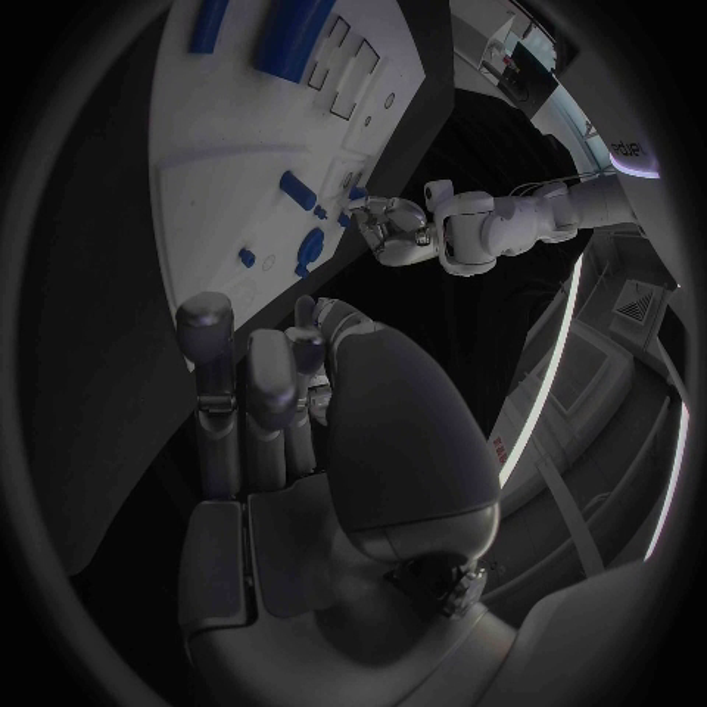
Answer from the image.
### Which lies at the greater depth: the point at (x=258, y=255) or the point at (x=511, y=276)? Tell me briefly.
Looks like the point at (x=511, y=276).

### Which one is less deep in the scene, the point at (x=287, y=287) or the point at (x=203, y=164)? Tell me briefly.
That's the point at (x=203, y=164).

### Along the viewing direction, how far away is the point at (x=271, y=318)? Roughly is fine. Tell me briefly.
Around 39 cm.

### Depth reading at the point at (x=483, y=374)? Roughly is fine. Tell me briefly.
Close to 100 cm.

### Depth to the point at (x=507, y=368), please. Roughly is fine. Tell me briefly.
103 cm.

